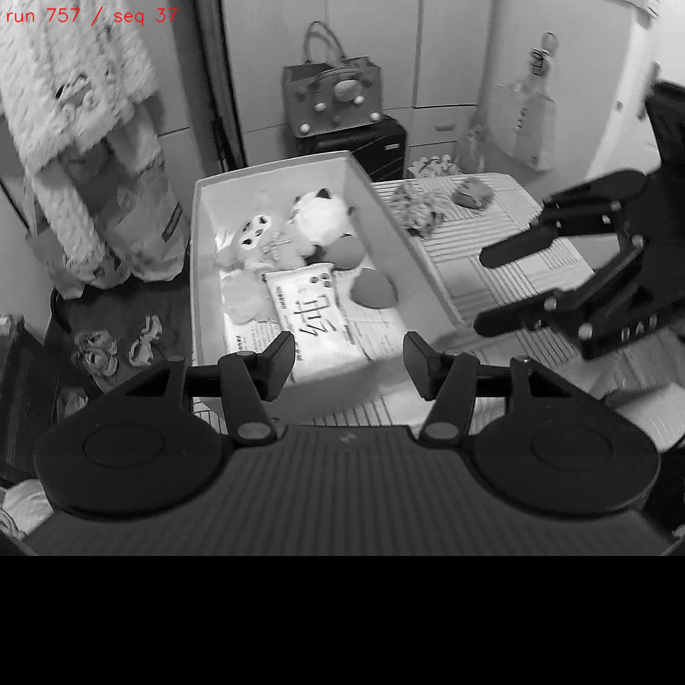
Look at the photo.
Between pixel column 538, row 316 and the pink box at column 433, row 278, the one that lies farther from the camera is the pink box at column 433, row 278.
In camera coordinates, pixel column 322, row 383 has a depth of 20.8 centimeters.
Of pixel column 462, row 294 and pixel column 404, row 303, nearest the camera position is pixel column 404, row 303.
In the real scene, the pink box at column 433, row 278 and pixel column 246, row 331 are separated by 21.3 centimeters, point to point.
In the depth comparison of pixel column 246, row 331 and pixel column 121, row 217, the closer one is pixel column 246, row 331.
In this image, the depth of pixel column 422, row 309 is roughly 29.2 centimeters.
